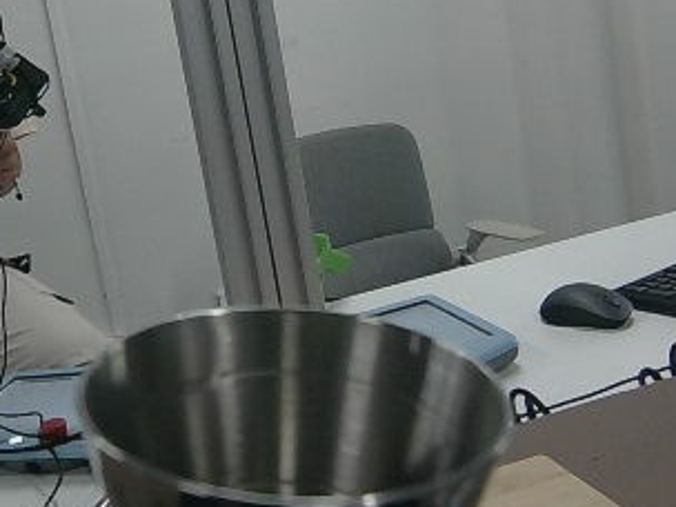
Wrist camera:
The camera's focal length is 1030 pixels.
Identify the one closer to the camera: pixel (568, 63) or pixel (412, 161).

Pixel (412, 161)

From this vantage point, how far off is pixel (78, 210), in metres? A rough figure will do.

2.6 m

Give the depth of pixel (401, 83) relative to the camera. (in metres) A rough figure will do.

2.9 m

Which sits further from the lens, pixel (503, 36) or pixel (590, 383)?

Pixel (503, 36)

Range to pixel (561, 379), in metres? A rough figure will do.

1.1 m

